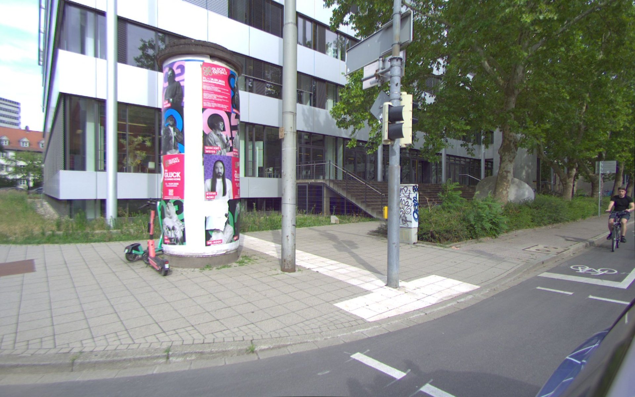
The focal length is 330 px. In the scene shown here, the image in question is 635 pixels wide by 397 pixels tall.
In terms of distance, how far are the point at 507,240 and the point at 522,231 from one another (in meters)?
2.60

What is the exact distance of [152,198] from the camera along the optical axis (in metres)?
6.01

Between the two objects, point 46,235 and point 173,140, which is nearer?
point 173,140

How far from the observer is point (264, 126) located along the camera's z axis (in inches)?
933

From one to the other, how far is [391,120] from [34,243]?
890 centimetres

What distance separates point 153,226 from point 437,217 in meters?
7.57

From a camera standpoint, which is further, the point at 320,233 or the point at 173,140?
the point at 320,233

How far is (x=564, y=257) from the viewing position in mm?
8112

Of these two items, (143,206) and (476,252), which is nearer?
(143,206)

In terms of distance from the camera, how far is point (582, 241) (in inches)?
399

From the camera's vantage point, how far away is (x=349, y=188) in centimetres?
1745

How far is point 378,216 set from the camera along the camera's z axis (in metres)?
15.2

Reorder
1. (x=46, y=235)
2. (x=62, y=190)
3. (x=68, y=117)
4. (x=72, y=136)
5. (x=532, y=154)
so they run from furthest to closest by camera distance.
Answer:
1. (x=532, y=154)
2. (x=72, y=136)
3. (x=68, y=117)
4. (x=62, y=190)
5. (x=46, y=235)

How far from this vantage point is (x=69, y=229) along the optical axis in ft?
31.1

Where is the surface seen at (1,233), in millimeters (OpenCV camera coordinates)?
(-8420, 996, 8873)

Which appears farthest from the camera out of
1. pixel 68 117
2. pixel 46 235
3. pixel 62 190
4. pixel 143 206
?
pixel 68 117

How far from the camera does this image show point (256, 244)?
839 centimetres

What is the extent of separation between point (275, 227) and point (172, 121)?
5.83 m

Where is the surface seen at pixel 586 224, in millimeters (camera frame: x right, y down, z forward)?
(12576, 1330, 15131)

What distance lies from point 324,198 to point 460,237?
9998 millimetres

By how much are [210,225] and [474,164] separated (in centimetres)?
4365

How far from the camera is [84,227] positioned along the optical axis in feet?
32.1

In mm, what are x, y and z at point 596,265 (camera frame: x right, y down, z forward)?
(6144, 1479, 7114)
